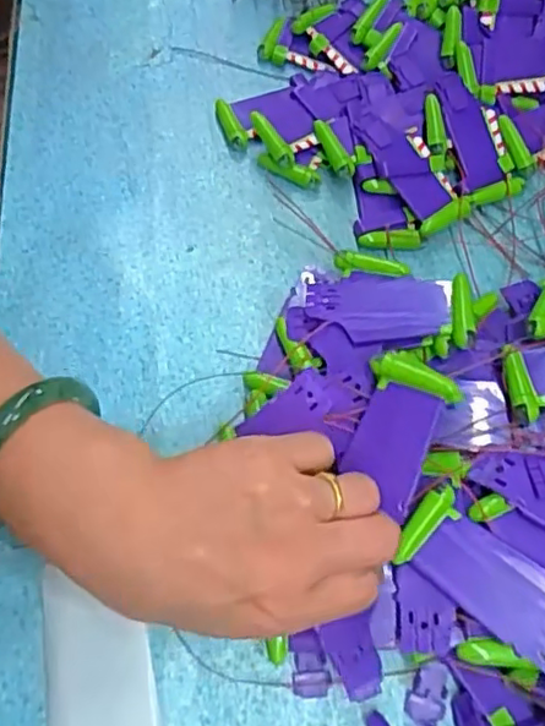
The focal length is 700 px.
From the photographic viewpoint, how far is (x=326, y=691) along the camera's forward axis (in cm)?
35.2

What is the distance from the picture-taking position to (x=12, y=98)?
1.562 feet

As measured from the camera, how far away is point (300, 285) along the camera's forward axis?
1.387 ft

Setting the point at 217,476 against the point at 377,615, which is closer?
the point at 217,476

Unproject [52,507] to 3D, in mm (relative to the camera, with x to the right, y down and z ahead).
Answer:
(-89, 56, 290)

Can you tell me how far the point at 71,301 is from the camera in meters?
0.411

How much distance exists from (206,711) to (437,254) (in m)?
0.282

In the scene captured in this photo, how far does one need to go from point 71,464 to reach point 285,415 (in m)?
0.117

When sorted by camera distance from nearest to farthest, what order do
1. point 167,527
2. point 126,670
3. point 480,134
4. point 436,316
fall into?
point 167,527, point 126,670, point 436,316, point 480,134

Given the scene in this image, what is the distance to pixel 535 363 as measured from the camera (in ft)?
1.214

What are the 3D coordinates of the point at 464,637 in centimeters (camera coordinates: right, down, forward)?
(8.7, 12.1, 34.2)

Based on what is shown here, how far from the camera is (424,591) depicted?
13.70 inches

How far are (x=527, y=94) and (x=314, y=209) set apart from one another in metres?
0.176

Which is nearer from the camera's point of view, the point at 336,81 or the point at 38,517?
the point at 38,517

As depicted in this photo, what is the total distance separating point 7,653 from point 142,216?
0.250 metres

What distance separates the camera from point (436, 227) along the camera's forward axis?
17.00 inches

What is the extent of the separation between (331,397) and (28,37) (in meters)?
0.362

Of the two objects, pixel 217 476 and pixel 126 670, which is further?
pixel 126 670

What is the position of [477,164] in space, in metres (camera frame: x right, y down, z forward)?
(0.135, -0.131, 0.448)

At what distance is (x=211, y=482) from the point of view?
0.303m

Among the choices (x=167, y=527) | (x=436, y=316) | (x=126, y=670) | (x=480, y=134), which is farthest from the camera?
(x=480, y=134)

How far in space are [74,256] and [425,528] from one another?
254mm

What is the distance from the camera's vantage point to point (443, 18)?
476mm
